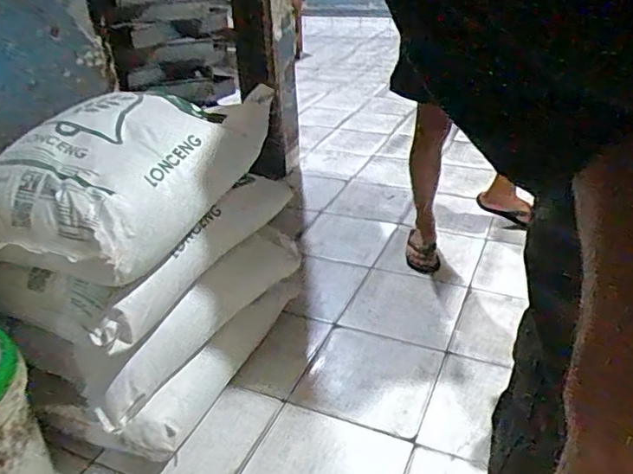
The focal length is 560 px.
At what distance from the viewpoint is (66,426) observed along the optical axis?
1.04m

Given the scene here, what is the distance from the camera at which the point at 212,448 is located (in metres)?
1.14

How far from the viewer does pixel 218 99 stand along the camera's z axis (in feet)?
6.07

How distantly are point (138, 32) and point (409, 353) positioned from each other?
3.739 ft

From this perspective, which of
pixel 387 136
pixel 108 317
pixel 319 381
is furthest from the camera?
pixel 387 136

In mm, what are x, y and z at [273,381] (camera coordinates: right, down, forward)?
(-102, 341, 1304)

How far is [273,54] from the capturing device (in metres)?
2.09

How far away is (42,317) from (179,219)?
11.38 inches

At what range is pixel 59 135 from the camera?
3.283ft

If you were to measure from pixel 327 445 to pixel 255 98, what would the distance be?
79.9 cm

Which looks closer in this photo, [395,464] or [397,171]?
[395,464]

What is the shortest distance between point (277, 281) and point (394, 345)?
34.9 cm

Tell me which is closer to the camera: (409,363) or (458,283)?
(409,363)

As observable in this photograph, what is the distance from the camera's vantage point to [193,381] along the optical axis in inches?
46.63

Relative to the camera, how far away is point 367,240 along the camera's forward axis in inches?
75.26

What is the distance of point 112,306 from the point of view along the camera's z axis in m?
0.92

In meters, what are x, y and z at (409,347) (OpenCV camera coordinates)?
(0.240, 0.286, 1.445)

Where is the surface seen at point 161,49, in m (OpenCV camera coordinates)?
(-0.458, -0.554, 1.633)

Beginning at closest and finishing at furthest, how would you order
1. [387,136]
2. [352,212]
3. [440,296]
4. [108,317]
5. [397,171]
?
[108,317], [440,296], [352,212], [397,171], [387,136]

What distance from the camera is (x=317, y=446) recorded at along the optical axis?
116.2 centimetres

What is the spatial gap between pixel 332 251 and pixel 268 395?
66.6cm

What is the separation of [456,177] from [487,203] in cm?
25.1

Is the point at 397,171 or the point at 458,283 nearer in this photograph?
the point at 458,283
